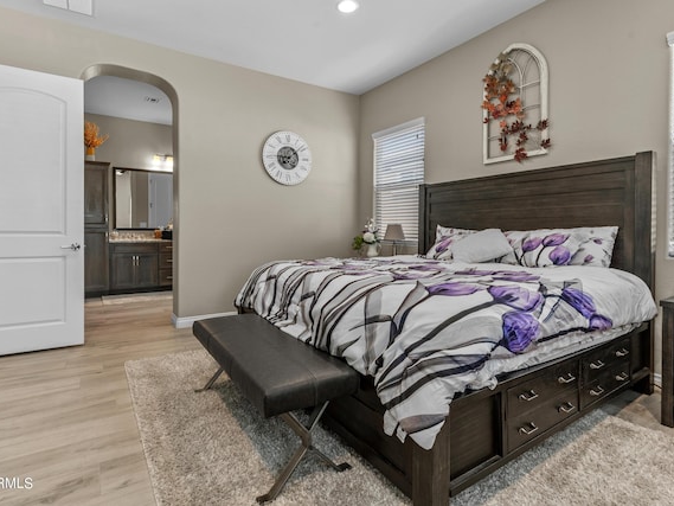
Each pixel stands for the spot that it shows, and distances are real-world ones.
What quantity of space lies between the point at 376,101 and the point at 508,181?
2.28m

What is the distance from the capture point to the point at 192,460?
171cm

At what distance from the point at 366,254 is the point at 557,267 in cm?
242

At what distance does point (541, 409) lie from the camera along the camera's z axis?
5.78ft

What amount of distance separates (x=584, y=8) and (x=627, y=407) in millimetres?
2833

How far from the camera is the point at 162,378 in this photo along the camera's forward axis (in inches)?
104

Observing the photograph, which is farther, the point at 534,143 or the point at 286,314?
the point at 534,143

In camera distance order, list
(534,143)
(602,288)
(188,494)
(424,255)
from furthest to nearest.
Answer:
(424,255)
(534,143)
(602,288)
(188,494)

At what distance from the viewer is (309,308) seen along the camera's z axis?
6.93 ft

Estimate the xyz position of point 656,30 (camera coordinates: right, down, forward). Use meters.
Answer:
(2.11, -1.47, 2.60)

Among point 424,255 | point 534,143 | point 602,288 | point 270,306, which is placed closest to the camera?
point 602,288

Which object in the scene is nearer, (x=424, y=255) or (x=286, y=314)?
(x=286, y=314)

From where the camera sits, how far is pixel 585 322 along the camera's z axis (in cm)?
183

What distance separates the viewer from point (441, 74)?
4.06m

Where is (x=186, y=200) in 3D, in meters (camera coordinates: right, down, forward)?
(-1.58, -0.55, 4.00)

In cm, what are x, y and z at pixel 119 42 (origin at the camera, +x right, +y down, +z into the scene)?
(-208, -201, 362)

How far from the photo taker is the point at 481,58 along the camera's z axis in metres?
3.67

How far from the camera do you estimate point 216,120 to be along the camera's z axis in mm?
4169

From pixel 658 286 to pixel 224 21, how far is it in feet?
13.0

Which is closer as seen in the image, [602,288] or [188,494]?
[188,494]

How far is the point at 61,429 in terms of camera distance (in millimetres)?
1959

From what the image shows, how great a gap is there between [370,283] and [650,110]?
234cm

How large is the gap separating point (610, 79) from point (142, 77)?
13.6 ft
